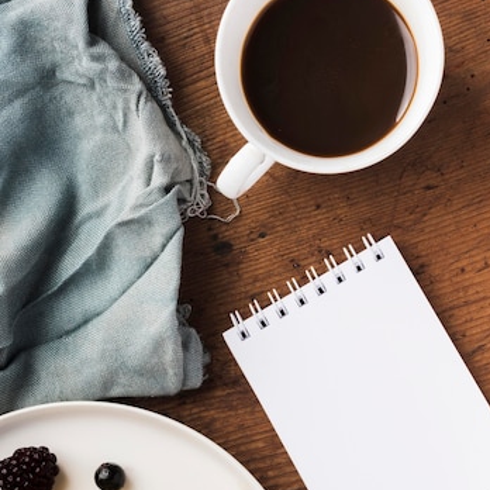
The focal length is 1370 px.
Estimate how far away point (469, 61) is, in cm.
53.0
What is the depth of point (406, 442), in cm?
52.6
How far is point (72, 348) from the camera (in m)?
0.523
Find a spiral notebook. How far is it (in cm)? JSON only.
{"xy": [373, 403], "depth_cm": 52.7}
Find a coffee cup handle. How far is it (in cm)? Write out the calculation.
Pixel: (242, 171)
Edges: (221, 193), (262, 152)
Size in pixels = sqrt((262 - 221)^2 + (193 - 152)^2) = 58 px
Physical size: about 2.1 cm
Distance from the camera = focal length * physical size / size in pixels = 1370 * 2.1 / 58 = 49.6 cm
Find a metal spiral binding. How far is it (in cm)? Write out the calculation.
Pixel: (300, 289)
Edges: (234, 327), (376, 244)
Size in pixels = sqrt((376 - 234)^2 + (327 - 244)^2) = 164 px
Physical size: about 6.4 cm
Distance from the camera = focal length * physical size / size in pixels = 1370 * 6.4 / 164 = 53.5 cm
